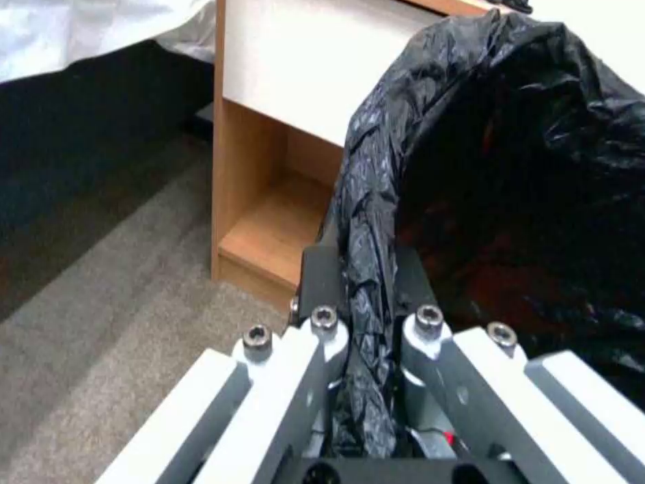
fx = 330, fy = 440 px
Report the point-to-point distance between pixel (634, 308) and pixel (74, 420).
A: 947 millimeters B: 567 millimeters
B
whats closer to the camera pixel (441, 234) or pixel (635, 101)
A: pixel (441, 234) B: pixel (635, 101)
B
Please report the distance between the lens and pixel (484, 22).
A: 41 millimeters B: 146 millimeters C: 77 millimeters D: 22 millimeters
B
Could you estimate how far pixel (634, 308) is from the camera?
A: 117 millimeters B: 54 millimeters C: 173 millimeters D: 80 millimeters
C
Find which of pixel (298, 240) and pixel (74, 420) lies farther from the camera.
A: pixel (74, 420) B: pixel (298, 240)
B
